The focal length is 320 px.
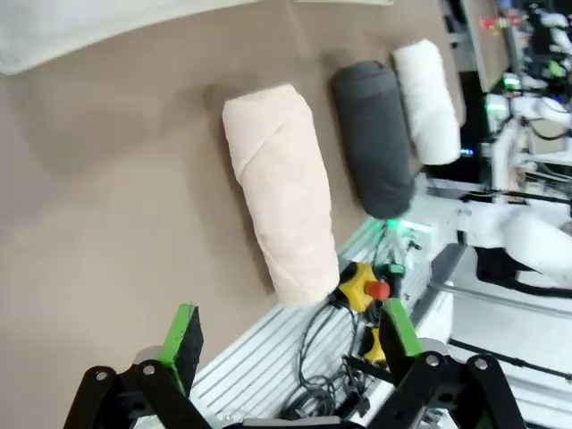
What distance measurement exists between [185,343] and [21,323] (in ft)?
0.617

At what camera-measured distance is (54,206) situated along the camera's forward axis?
202 millimetres

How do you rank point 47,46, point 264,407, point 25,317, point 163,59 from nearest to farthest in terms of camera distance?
point 47,46
point 25,317
point 163,59
point 264,407

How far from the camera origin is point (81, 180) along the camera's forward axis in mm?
214

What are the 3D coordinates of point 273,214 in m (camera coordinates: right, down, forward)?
(-0.010, -0.004, 0.285)

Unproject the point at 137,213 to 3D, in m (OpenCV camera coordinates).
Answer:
(-0.123, -0.005, 0.250)

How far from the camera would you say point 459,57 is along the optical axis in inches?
52.52

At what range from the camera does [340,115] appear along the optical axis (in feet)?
1.277

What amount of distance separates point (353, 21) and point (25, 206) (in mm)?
463

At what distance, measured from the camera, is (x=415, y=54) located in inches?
17.23

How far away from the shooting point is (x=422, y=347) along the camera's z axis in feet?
0.337

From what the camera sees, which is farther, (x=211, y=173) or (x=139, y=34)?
(x=211, y=173)

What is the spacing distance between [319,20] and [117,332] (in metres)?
0.420

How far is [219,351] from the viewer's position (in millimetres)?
323

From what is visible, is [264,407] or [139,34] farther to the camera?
[264,407]

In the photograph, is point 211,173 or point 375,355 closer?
point 211,173

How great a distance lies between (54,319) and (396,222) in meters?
0.760

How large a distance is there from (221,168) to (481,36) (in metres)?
1.763

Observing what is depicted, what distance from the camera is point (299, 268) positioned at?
0.303 m

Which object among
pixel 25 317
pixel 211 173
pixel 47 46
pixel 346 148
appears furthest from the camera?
pixel 346 148

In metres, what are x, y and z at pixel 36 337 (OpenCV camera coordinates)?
(-0.203, 0.096, 0.195)

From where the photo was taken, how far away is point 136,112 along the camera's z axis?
237 mm

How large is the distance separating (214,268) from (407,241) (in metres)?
0.630
